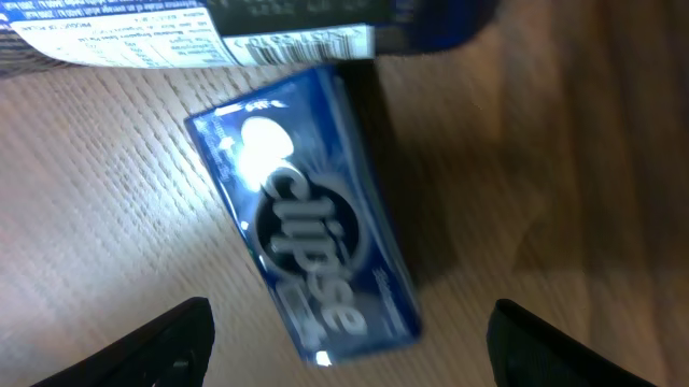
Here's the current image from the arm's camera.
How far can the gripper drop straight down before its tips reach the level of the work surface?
2.3 centimeters.
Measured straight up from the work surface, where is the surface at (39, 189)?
0.0 centimeters.
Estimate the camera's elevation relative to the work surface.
10.1 centimeters.
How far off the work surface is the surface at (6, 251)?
0.0 centimeters.
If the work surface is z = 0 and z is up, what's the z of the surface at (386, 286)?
2.3 centimeters.
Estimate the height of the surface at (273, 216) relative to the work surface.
2.3 centimeters.
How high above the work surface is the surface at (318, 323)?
2.3 centimeters.
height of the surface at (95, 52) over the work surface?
2.5 centimeters.
